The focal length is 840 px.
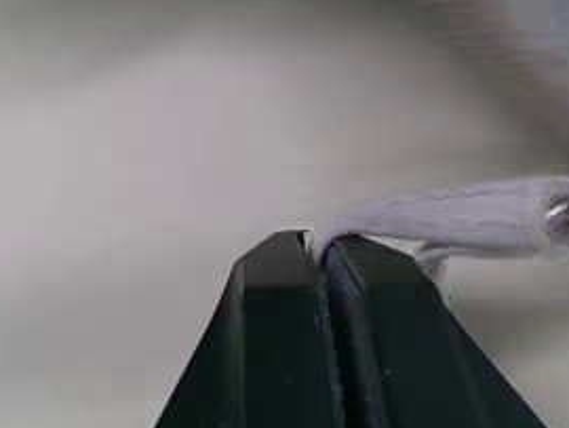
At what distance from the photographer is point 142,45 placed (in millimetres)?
144

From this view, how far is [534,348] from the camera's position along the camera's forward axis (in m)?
0.109

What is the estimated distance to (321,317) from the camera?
0.245ft

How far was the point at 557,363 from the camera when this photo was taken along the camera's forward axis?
0.356 ft

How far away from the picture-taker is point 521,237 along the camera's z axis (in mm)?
92

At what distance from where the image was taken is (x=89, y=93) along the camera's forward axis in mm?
138

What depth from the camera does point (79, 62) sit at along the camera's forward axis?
142 mm

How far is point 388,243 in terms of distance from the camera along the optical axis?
0.096 metres

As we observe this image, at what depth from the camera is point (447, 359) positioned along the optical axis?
70 mm
